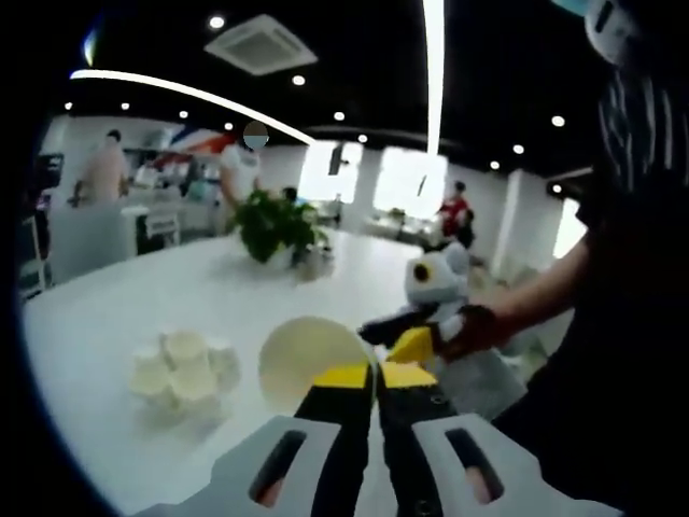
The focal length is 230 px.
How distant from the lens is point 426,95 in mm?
2692

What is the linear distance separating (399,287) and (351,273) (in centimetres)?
22.3

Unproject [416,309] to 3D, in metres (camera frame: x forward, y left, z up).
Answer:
(0.293, -0.062, -0.058)

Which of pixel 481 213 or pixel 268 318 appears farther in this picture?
pixel 481 213

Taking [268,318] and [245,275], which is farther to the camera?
[245,275]

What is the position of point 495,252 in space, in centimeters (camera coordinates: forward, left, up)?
(466.2, -289.3, 28.5)

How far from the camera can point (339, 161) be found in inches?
80.71

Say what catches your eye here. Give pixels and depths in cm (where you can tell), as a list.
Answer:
- potted plant (278, 228): 73.2 cm
- white paper cup (306, 357): 11.4 cm
- white table (118, 302)

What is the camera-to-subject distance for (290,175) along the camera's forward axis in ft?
18.309

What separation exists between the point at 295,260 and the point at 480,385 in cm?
81.5

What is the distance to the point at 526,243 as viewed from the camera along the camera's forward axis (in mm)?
3899

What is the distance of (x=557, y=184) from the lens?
3416 millimetres

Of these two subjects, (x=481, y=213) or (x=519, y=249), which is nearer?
(x=519, y=249)

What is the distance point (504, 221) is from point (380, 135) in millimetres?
3368

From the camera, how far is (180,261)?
0.737 metres

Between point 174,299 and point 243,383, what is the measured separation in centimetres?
38.9

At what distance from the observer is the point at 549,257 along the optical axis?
12.196ft

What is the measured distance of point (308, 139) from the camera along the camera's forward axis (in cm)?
524.8
